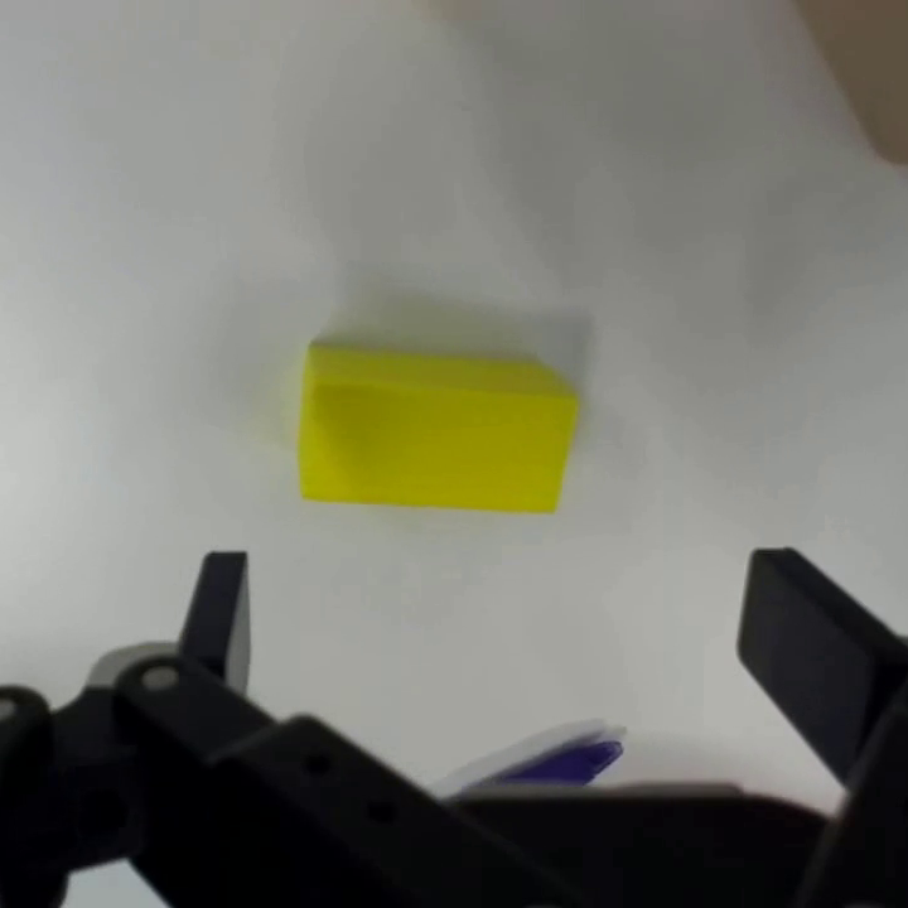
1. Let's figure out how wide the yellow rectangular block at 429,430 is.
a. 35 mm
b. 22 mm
a.
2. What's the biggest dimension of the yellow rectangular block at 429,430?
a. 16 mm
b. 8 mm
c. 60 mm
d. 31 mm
c.
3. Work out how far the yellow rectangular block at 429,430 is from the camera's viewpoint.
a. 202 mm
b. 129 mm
a.
